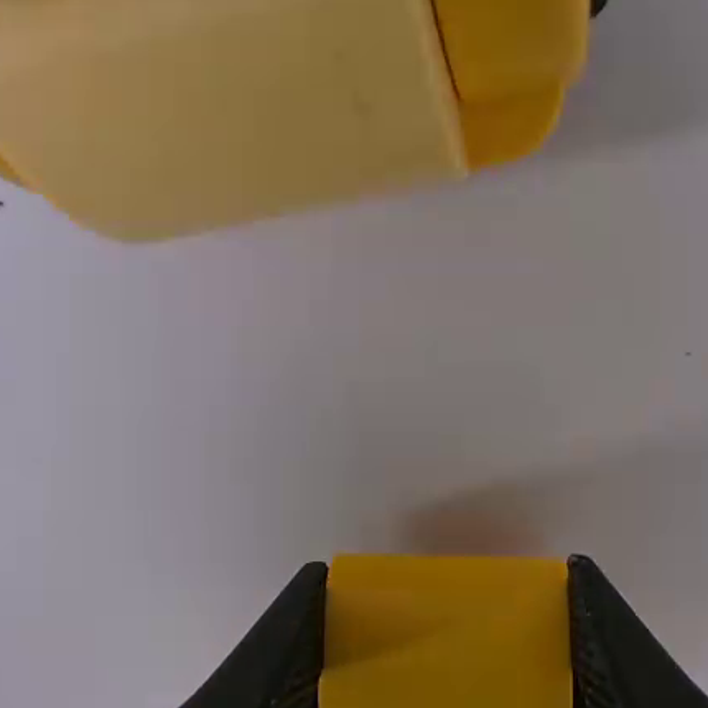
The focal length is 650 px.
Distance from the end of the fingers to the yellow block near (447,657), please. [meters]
~0.012 meters
